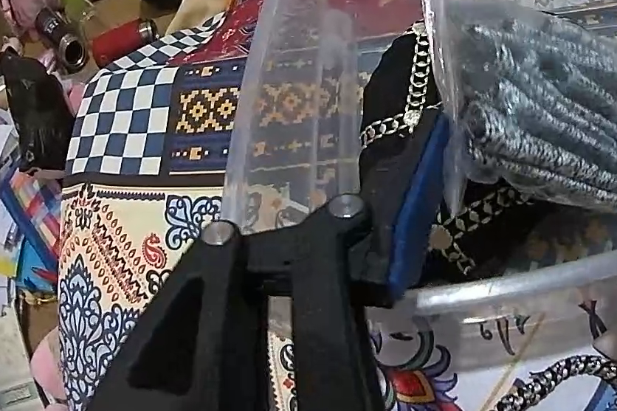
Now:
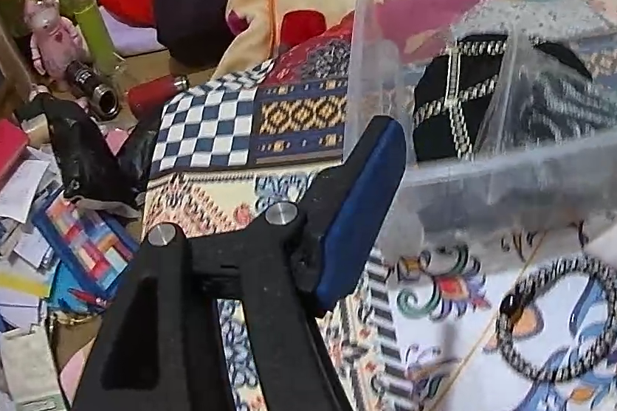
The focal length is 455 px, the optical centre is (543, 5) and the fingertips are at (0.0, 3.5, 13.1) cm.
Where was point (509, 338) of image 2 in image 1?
out of view
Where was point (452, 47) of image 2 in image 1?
[426, 21]
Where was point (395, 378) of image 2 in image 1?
out of view
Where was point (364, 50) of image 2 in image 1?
[285, 27]
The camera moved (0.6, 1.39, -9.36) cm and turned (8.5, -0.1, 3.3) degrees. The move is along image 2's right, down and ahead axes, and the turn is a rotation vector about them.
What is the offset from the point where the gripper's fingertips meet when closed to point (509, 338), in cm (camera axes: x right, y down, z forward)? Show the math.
In image 1: out of view, so can't triangulate
Depth by eye ≈ 16.2 cm
Right of the camera ≈ -1.5 cm
Down from the camera ≈ 14.8 cm
From the fingertips = (right, down, depth) - fingertips = (-1.5, 14.8, 16.2) - (0.0, 3.5, 13.1) = (-1.5, 11.3, 3.1) cm
Between the fingers? no
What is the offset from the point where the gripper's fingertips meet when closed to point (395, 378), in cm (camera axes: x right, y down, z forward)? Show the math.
In image 1: out of view, so can't triangulate
Depth by eye ≈ 13.9 cm
Right of the camera ≈ -6.4 cm
Down from the camera ≈ 16.1 cm
From the fingertips = (right, down, depth) - fingertips = (-6.4, 16.1, 13.9) - (0.0, 3.5, 13.1) = (-6.4, 12.6, 0.8) cm
Between the fingers? no
